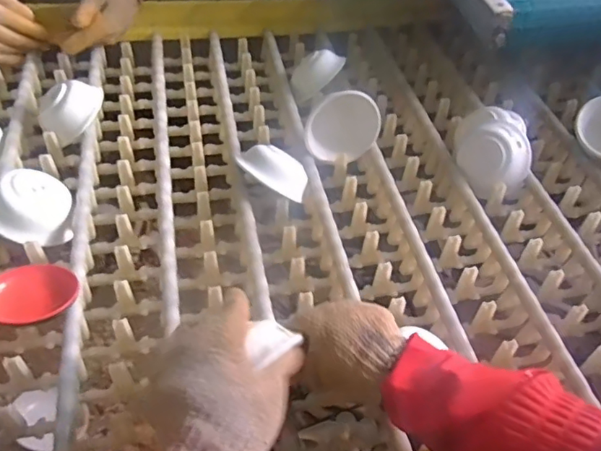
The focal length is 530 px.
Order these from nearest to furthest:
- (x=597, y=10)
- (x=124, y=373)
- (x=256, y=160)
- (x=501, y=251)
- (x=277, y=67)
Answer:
(x=124, y=373) → (x=501, y=251) → (x=256, y=160) → (x=597, y=10) → (x=277, y=67)

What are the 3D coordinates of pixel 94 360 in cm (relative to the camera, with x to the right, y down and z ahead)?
(-23.0, 15.3, 60.2)

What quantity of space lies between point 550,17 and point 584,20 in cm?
5.7

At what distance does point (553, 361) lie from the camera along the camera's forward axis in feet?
1.89

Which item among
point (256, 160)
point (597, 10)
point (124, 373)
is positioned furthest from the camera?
point (597, 10)

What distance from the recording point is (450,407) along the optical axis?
1.294 feet

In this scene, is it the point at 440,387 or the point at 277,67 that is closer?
the point at 440,387

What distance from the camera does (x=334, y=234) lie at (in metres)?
0.67

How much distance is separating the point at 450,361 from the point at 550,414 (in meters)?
0.09

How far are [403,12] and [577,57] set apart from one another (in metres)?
0.34

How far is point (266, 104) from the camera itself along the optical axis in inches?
38.75

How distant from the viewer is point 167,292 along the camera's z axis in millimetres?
606

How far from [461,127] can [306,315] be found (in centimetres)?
46.6

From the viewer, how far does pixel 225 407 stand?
390 millimetres

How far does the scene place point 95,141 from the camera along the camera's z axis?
0.81m

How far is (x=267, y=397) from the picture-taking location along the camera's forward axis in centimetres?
41.1

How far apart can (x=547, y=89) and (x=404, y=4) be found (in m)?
0.32

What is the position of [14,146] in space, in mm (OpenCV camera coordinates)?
(-402, -109, 789)

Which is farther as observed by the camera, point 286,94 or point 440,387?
point 286,94

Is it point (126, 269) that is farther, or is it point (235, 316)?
point (126, 269)

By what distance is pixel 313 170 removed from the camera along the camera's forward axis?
0.76m

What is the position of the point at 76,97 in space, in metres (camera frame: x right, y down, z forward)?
(-0.321, -0.181, 0.807)

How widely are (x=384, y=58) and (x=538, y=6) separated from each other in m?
0.29
